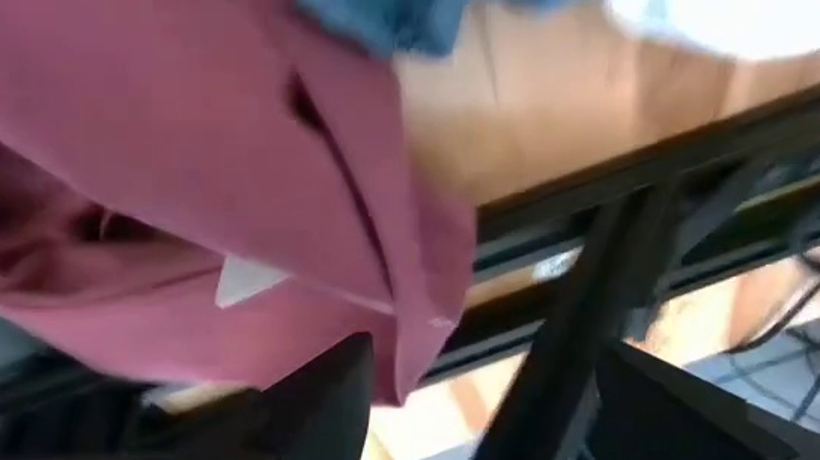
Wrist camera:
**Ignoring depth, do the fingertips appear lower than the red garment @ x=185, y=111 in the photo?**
Yes.

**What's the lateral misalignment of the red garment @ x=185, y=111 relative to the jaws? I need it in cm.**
That's 7.2 centimetres left.

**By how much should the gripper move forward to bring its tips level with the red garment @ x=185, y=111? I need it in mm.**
Still 26 millimetres.

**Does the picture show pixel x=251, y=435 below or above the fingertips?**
Pixel x=251, y=435 appears below the fingertips in the picture.

